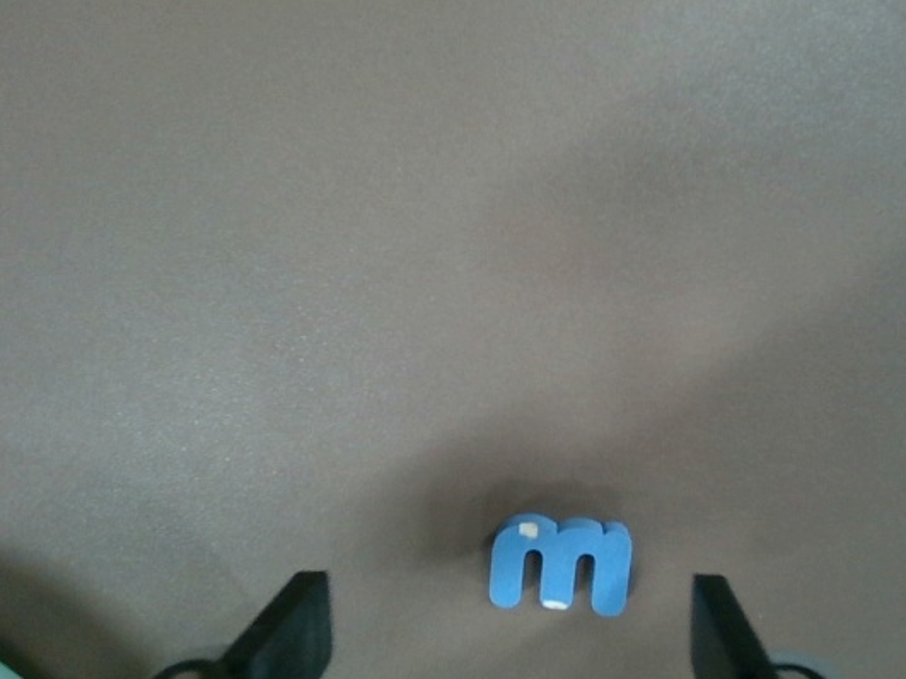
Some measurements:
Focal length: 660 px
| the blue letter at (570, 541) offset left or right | right 15 millimetres |
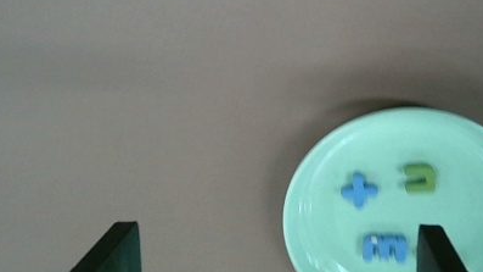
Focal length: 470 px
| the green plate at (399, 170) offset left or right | right 85 millimetres |
